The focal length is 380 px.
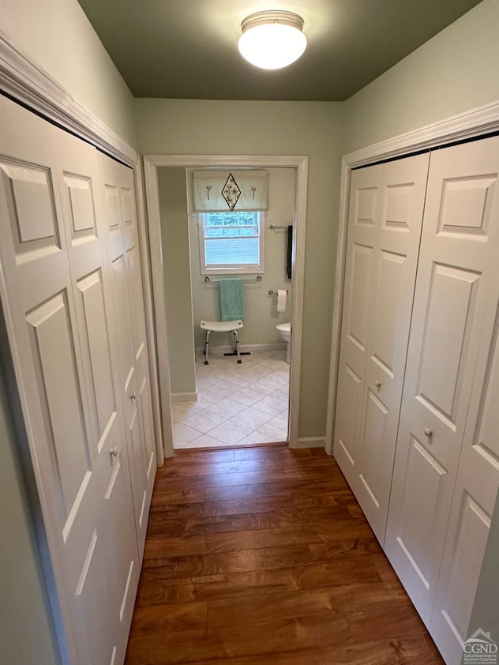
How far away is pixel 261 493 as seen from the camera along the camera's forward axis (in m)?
2.46

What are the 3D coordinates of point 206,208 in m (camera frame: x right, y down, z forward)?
(-0.47, -1.35, 4.18)

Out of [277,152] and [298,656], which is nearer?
[298,656]

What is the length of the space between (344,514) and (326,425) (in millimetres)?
705

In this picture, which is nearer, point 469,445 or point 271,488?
point 469,445

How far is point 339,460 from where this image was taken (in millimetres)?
2698

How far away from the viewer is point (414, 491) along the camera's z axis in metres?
1.71

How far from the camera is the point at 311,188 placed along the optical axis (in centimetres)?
240

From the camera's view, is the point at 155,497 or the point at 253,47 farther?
the point at 155,497

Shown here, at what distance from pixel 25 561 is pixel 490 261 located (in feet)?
4.80

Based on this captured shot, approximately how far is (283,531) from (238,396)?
1.69m

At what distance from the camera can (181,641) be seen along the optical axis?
162cm

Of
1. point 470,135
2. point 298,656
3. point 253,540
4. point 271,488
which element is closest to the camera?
point 470,135

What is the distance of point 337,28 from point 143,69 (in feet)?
2.89

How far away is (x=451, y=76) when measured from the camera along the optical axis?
138 centimetres

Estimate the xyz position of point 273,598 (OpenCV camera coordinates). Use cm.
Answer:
(11, 125, 180)

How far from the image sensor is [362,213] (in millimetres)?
2162

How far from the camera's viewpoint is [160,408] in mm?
2666

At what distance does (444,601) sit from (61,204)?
1944 millimetres

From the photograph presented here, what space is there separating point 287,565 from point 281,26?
2.33 metres

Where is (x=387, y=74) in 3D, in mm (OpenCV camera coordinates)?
(650, -1217, 1800)

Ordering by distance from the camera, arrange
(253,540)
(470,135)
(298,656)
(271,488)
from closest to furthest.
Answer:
(470,135) < (298,656) < (253,540) < (271,488)

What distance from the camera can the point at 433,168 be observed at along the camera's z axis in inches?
58.6
